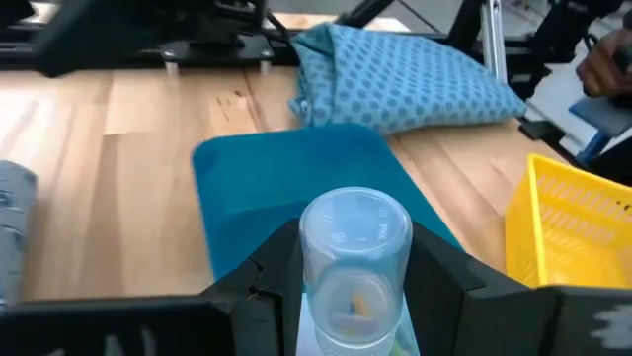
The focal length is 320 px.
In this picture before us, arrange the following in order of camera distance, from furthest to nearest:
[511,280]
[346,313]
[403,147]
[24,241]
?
1. [403,147]
2. [24,241]
3. [346,313]
4. [511,280]

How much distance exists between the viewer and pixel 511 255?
0.239 meters

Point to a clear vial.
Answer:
(353, 259)

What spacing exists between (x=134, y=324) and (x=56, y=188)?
263 mm

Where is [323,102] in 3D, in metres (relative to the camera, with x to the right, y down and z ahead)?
(0.004, -0.069, 0.281)

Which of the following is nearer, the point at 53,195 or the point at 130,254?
the point at 130,254

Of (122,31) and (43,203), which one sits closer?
(122,31)

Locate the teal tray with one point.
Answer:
[295,188]

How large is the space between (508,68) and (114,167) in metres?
0.611

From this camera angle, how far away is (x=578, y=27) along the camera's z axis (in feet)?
1.803

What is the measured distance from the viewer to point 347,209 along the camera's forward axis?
95 millimetres

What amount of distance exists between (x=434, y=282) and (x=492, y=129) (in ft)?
1.192

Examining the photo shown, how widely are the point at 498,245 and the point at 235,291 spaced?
25.9 cm

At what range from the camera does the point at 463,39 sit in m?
0.478

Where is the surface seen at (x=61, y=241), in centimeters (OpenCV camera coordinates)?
(-16.8, 4.0, 20.7)

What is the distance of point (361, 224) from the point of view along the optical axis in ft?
0.297

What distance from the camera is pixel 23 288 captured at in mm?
184

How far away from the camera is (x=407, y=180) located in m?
0.202

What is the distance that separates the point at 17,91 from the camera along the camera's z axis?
11.75 inches
